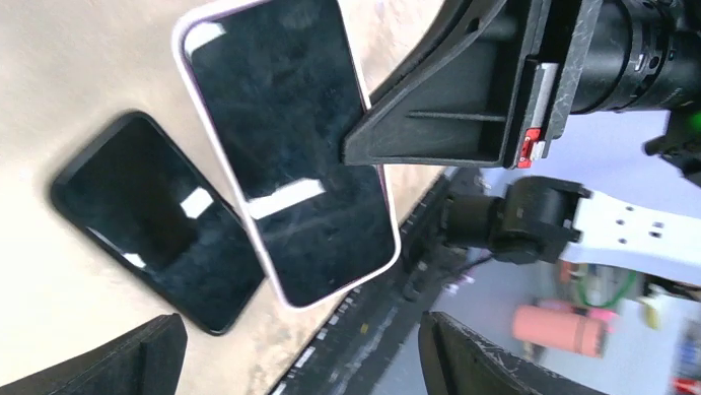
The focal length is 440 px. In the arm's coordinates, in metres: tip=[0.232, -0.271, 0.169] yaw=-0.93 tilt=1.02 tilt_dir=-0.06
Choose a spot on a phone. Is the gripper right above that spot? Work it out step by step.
Phone: at (270, 70)
Spot straight below the gripper: (119, 266)
Offset right in the image ≈ 0.021 m
Offset up in the image ≈ 0.093 m
Image right, in the arm's axes = (cos(yaw), sin(yaw)) = (cos(-0.93), sin(-0.93)) = (0.598, -0.802)
Image up, in the arm's axes = (-sin(yaw), cos(yaw)) = (0.802, 0.598)
Move = offset right × image right + offset up × image up = 0.021 × (0.598, -0.802) + 0.093 × (0.802, 0.598) = (0.087, 0.039) m
New position = tip + move = (0.232, -0.271) + (0.087, 0.039) = (0.319, -0.232) m
Length of the move = √(0.087² + 0.039²) = 0.095 m
Lined up (within 0.02 m)? 0.095 ≥ 0.02, so no
